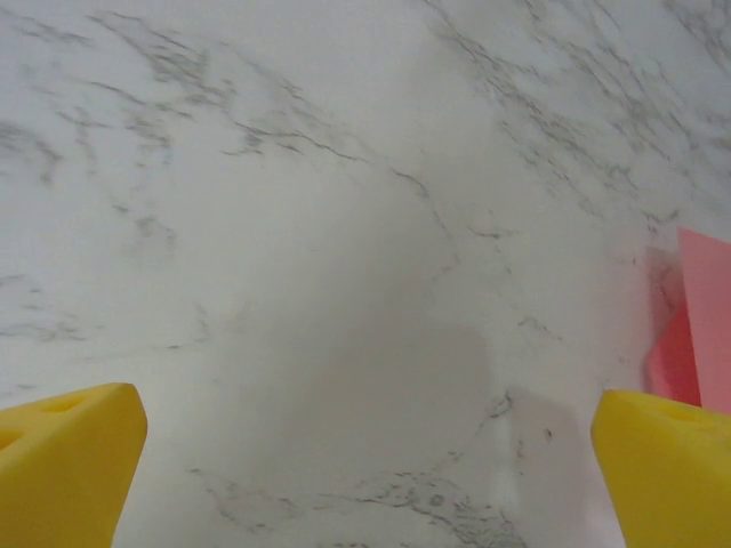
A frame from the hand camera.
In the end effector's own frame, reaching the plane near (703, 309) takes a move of 14.5 cm to the right, 3.7 cm down and 9.4 cm forward.
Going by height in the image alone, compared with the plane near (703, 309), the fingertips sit lower.
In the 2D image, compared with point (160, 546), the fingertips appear higher.
